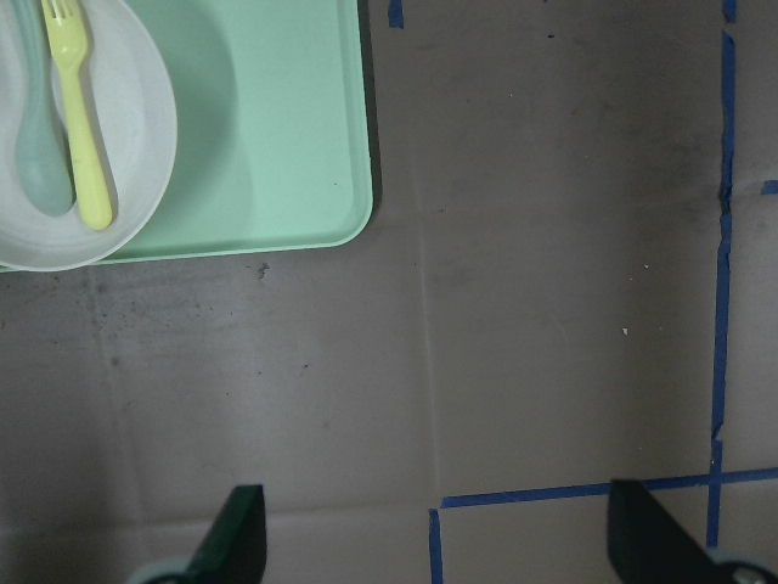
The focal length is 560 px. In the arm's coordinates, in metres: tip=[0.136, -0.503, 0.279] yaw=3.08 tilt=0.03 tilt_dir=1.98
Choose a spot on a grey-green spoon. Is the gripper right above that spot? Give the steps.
Grey-green spoon: at (41, 163)
Where the gripper would land: (404, 319)
Error right in the picture ≈ -0.261 m
Error up in the picture ≈ 0.124 m
Picture right, in the arm's axes = (cos(yaw), sin(yaw)) = (cos(3.08), sin(3.08)) = (-0.998, 0.062)
Picture up, in the arm's axes = (-sin(yaw), cos(yaw)) = (-0.062, -0.998)
Move = error right * picture right + error up * picture up = -0.261 * (-0.998, 0.062) + 0.124 * (-0.062, -0.998) = (0.253, -0.140) m
New position = tip + move = (0.136, -0.503) + (0.253, -0.140) = (0.389, -0.643) m
Length of the move = sqrt(0.253^2 + (-0.140)^2) = 0.289 m
Lined up (within 0.02 m)? 0.289 >= 0.02, so no
